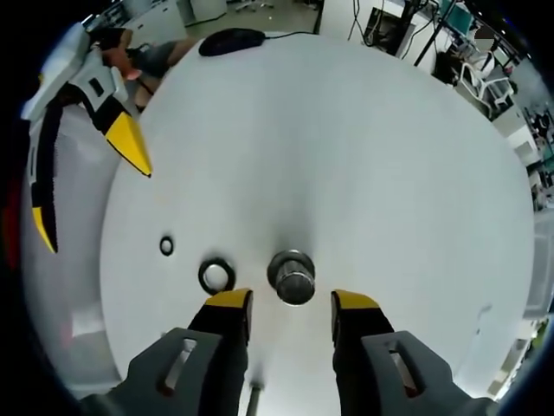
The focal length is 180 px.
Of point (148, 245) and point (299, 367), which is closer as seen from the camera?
point (299, 367)

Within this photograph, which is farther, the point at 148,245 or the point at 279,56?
the point at 279,56

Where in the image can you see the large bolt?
[292,276]

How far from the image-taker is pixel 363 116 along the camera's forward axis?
6.86 inches

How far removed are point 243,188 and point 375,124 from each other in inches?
6.28

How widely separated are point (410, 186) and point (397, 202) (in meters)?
0.027

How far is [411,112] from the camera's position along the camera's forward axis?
7.04 inches

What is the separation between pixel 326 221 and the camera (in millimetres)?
153

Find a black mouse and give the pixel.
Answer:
(232, 39)

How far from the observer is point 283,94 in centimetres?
18.0

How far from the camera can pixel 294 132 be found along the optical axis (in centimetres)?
16.9

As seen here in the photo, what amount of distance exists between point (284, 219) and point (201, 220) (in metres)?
0.075

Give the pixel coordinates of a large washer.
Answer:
(217, 276)

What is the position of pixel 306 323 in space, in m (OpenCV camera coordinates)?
(0.020, 0.096, 0.136)

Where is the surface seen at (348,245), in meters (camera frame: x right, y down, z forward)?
(0.056, 0.029, 0.149)

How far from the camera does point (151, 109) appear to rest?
0.186 m

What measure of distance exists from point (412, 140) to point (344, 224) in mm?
142

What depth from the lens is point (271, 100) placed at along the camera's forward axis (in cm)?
17.9

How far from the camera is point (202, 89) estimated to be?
18.7cm

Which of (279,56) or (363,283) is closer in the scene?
(363,283)
